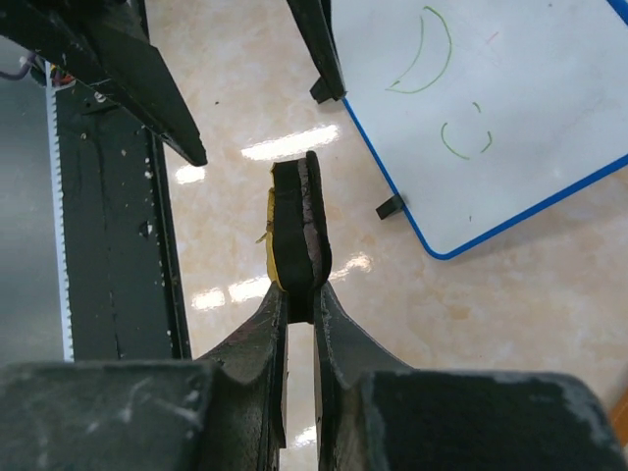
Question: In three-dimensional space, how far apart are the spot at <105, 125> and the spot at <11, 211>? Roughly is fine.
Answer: 16 cm.

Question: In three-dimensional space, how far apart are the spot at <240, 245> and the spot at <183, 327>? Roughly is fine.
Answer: 11 cm.

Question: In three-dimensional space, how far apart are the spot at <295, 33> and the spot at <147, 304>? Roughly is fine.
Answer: 36 cm.

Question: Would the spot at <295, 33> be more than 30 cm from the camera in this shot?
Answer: Yes.

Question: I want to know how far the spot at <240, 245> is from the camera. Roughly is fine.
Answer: 42 cm.

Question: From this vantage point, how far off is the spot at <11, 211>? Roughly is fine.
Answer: 47 cm.

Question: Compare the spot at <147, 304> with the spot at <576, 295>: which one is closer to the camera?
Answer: The spot at <576, 295>.

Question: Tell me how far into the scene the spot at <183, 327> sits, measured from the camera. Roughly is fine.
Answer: 41 cm.

